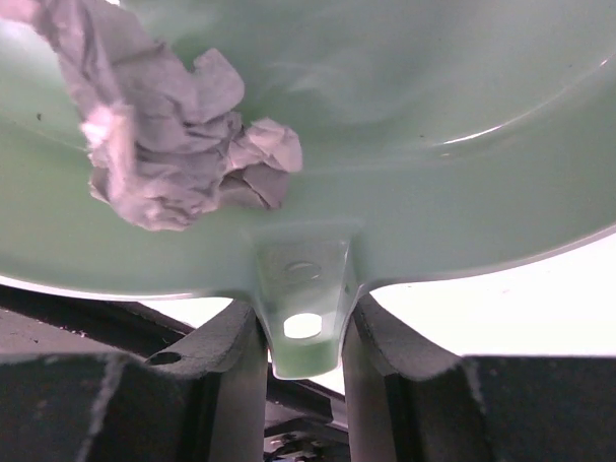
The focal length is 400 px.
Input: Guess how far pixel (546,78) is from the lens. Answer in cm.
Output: It's about 9.0 cm away.
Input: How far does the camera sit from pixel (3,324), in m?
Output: Somewhere near 0.176 m.
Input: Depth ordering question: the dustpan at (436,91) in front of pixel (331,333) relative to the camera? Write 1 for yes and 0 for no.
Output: 1
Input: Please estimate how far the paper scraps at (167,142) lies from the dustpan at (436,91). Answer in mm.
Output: I get 62 mm.
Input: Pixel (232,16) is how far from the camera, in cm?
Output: Its depth is about 8.0 cm.
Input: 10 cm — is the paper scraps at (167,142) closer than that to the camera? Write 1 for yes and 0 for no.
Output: 1
